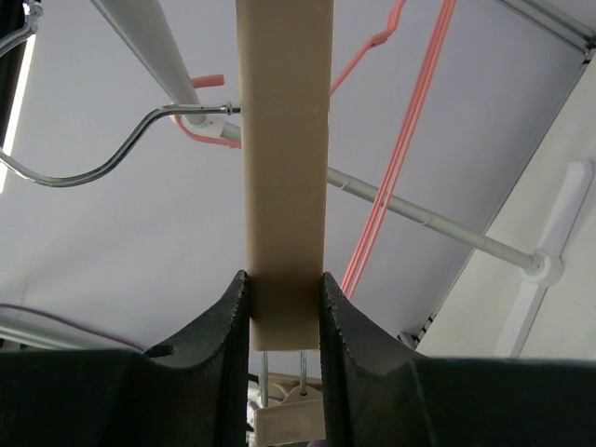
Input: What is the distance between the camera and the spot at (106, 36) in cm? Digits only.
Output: 62.6
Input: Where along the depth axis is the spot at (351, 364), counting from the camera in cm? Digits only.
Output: 6.3
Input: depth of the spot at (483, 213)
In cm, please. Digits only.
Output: 80.4
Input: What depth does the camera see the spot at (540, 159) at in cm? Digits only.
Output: 69.1
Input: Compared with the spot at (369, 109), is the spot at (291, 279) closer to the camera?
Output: yes
